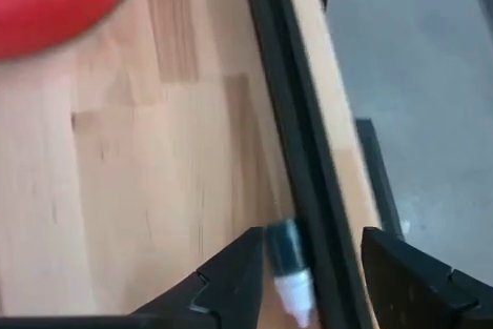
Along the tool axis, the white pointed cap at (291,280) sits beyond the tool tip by 3 cm.
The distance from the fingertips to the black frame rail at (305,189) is 6 cm.
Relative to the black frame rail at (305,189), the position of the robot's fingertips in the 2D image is lower.
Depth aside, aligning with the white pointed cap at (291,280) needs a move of 1 cm to the left and 3 cm down.
